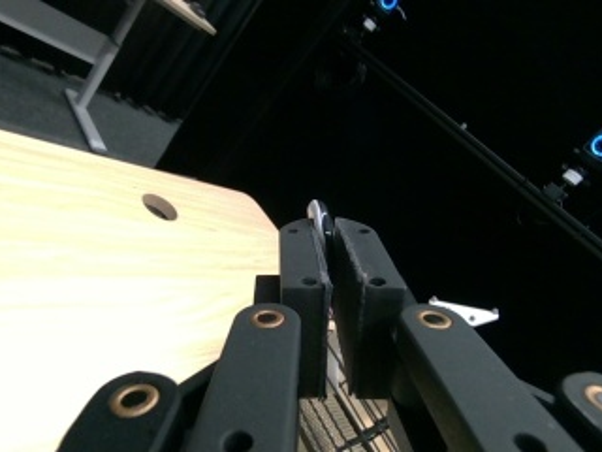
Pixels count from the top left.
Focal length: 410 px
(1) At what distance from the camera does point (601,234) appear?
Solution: Close to 1120 mm.
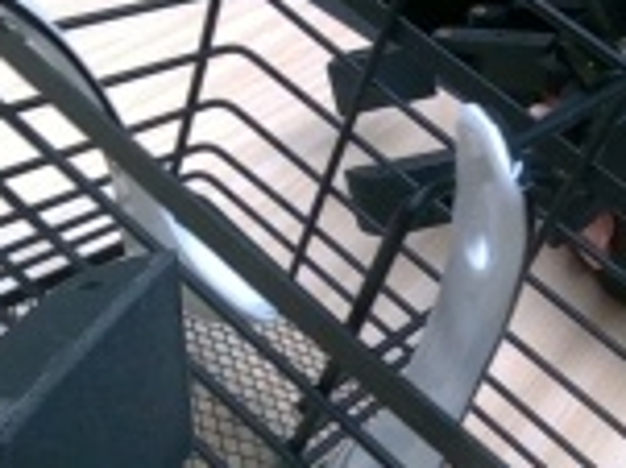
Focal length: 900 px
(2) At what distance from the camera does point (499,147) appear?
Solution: Close to 103 mm.
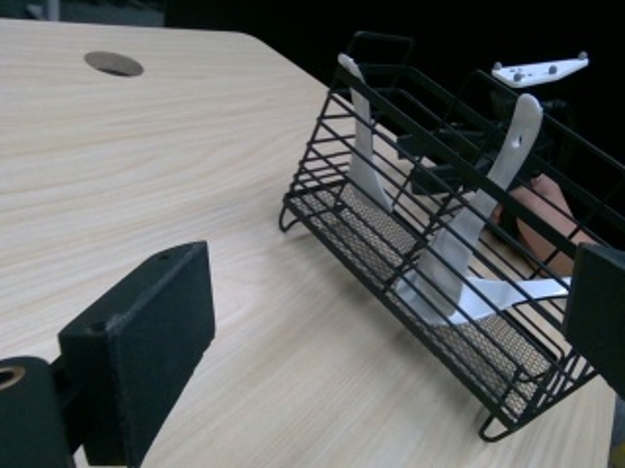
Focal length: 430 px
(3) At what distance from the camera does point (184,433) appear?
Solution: Close to 192 mm.
